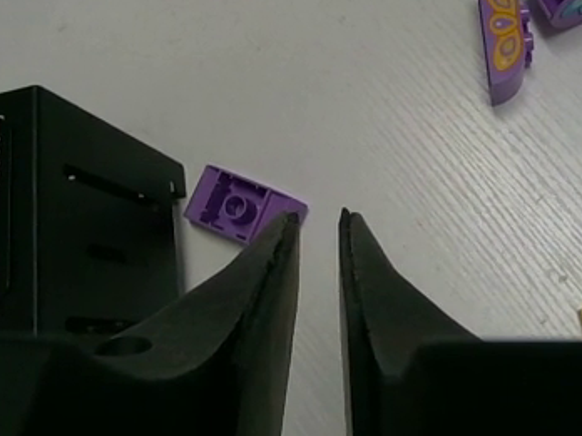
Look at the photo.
Prompt: Left or right: which way does the purple brick at pixel (229, 204) travel to reach the black box at pixel (14, 212) in this shot?
Response: left

Prompt: Does a 2 inches forward stroke of the gripper carry the fingertips past the purple brick at pixel (229, 204)? Write 1 for yes and 0 for no.
Response: 0

